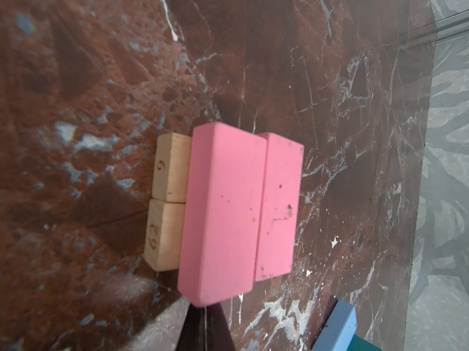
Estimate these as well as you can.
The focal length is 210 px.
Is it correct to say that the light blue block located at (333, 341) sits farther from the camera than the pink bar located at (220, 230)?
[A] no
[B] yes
[B] yes
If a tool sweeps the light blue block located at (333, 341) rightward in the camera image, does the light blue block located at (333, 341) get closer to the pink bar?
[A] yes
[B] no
[B] no
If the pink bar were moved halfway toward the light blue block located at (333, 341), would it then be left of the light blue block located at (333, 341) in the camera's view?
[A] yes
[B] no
[A] yes
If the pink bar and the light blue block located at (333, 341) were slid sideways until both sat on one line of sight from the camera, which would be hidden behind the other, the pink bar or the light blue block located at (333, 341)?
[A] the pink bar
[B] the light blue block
[B] the light blue block
